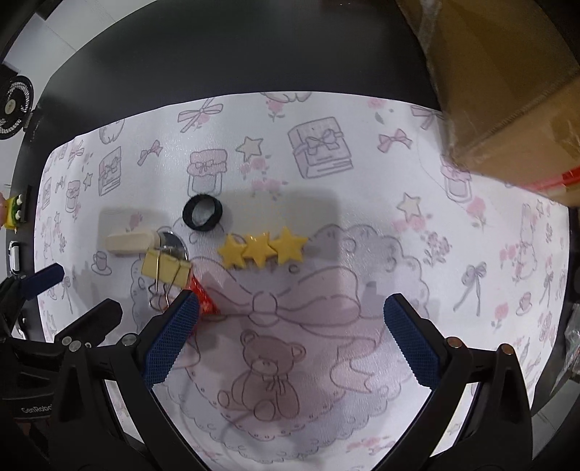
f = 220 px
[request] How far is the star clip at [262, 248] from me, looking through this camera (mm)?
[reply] About 129 mm.
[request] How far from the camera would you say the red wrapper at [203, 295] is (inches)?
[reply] About 5.0 in.
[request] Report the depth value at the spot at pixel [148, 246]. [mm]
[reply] About 132 mm.
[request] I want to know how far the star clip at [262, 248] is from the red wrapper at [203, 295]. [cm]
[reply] About 4.8 cm.
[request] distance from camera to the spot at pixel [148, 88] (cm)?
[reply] About 14.0 cm.
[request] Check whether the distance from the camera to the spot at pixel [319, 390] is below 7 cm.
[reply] No.
